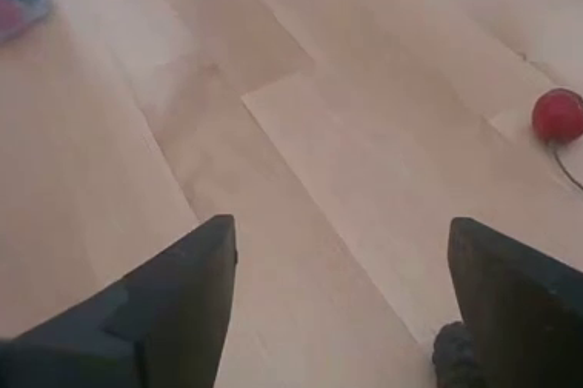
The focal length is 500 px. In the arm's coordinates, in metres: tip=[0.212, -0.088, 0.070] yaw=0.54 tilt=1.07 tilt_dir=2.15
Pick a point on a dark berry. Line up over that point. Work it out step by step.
Dark berry: pixel (460, 364)
Spot straight below the gripper: (347, 359)
Offset right in the image ≈ 0.036 m
Offset up in the image ≈ -0.005 m
Image right, in the arm's axes = (cos(yaw), sin(yaw)) = (cos(0.54), sin(0.54)) = (0.858, 0.514)
Image up, in the arm's axes = (-sin(yaw), cos(yaw)) = (-0.514, 0.858)
Move = offset right × image right + offset up × image up = 0.036 × (0.858, 0.514) + (-0.005) × (-0.514, 0.858) = (0.033, 0.014) m
Goal = tip + move = (0.212, -0.088) + (0.033, 0.014) = (0.245, -0.074) m
Distance to move = √(0.033² + 0.014²) = 0.036 m
Lined up already (within 0.02 m)? 0.036 ≥ 0.02, so no
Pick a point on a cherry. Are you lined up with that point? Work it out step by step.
Cherry: pixel (560, 116)
Spot straight below the gripper: (347, 359)
Offset right in the image ≈ 0.098 m
Offset up in the image ≈ 0.097 m
Image right, in the arm's axes = (cos(yaw), sin(yaw)) = (cos(0.54), sin(0.54)) = (0.858, 0.514)
Image up, in the arm's axes = (-sin(yaw), cos(yaw)) = (-0.514, 0.858)
Move = offset right × image right + offset up × image up = 0.098 × (0.858, 0.514) + 0.097 × (-0.514, 0.858) = (0.034, 0.134) m
Goal = tip + move = (0.212, -0.088) + (0.034, 0.134) = (0.246, 0.046) m
Distance to move = √(0.034² + 0.134²) = 0.138 m
Lined up (within 0.02 m)? 0.138 ≥ 0.02, so no
